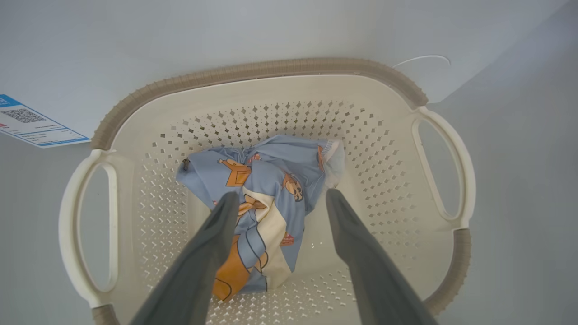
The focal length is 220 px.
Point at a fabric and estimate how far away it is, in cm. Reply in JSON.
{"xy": [280, 173], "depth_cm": 23.5}
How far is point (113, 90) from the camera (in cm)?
20.3
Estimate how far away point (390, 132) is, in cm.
23.3
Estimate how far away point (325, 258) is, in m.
0.273
